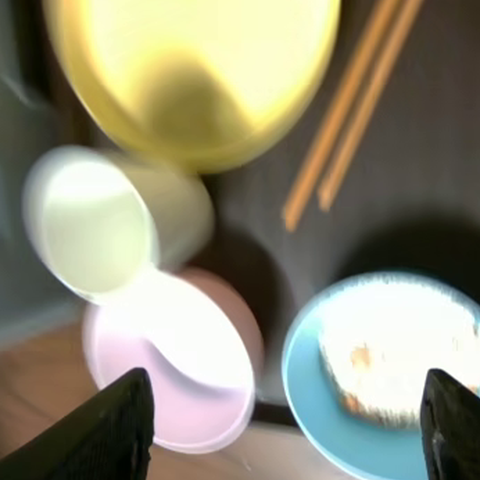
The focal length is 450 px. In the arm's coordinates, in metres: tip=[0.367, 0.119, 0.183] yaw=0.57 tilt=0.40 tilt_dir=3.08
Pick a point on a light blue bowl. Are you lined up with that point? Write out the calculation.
Light blue bowl: at (376, 452)
Going straight down, the gripper lands at: (386, 244)
Error right in the image ~ 0.003 m
Error up in the image ~ -0.121 m
Image right, in the arm's axes = (cos(yaw), sin(yaw)) = (cos(0.57), sin(0.57)) = (0.842, 0.540)
Image up, in the arm's axes = (-sin(yaw), cos(yaw)) = (-0.540, 0.842)
Move = error right * image right + error up * image up = 0.003 * (0.842, 0.540) + (-0.121) * (-0.540, 0.842) = (0.068, -0.100) m
New position = tip + move = (0.367, 0.119) + (0.068, -0.100) = (0.435, 0.019) m
Length of the move = sqrt(0.068**2 + (-0.100)**2) = 0.121 m
Lined up (within 0.02 m)? 0.121 >= 0.02, so no
